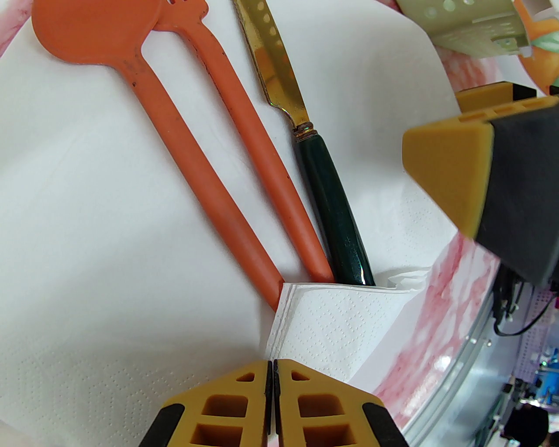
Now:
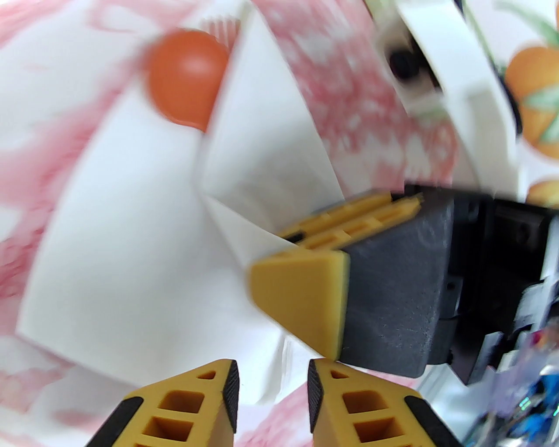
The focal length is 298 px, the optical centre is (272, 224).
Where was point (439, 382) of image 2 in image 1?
[466, 366]
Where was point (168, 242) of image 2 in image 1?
[34, 254]
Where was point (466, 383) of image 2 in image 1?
moved
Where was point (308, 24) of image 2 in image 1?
out of view
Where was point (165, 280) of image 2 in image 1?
[42, 310]
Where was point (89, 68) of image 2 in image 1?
out of view
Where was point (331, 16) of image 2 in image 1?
out of view
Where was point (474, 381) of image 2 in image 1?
moved
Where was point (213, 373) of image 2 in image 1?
on the gripper
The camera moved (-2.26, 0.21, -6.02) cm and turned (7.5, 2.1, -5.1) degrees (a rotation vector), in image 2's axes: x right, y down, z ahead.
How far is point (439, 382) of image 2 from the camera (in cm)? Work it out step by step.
Match in image 1: (466, 366)
Lens distortion: too large to triangulate
Depth: about 26.1 cm
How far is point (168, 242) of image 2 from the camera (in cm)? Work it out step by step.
Match in image 1: (34, 254)
Lens distortion: too large to triangulate
Depth: about 11.3 cm
